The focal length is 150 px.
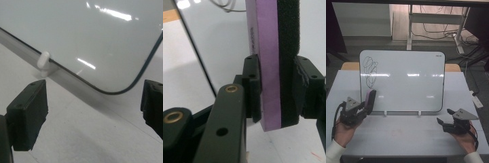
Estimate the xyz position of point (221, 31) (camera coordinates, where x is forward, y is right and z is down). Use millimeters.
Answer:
(162, -23, -53)

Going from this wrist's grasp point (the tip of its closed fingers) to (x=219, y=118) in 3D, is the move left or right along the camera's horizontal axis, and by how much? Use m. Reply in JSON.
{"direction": "left", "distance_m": 0.030}

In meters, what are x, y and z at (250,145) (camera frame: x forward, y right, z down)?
(0.187, 0.009, 0.081)

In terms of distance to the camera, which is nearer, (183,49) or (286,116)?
(286,116)

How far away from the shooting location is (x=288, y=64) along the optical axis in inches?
4.13

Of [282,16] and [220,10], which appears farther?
[220,10]

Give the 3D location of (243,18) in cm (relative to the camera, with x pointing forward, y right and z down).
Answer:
(16.4, -0.1, -6.9)

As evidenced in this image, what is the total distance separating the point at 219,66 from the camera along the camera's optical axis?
16.8cm

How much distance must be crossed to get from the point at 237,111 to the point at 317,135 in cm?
16.4

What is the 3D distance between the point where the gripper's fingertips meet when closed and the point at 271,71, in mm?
3

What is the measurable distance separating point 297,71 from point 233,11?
0.346 ft

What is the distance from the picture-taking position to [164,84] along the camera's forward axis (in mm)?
263

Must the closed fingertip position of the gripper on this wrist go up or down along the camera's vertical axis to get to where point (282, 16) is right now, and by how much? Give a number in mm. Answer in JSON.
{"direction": "up", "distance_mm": 39}

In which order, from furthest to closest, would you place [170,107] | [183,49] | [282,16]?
[183,49]
[170,107]
[282,16]

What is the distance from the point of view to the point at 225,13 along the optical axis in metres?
0.160

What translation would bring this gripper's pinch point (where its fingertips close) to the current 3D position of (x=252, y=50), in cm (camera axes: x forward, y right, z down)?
(3.0, -1.3, -2.4)

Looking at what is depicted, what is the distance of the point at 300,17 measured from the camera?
0.176 meters

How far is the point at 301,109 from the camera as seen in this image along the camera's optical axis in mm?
89

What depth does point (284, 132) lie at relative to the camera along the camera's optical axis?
0.190 meters

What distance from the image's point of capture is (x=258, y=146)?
0.185 meters

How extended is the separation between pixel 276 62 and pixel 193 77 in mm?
193

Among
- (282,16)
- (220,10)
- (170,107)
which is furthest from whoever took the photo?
(170,107)

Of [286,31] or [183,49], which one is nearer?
[286,31]

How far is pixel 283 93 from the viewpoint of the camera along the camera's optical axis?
0.110 m

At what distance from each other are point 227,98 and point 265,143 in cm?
13.8

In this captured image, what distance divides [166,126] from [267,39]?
0.249ft
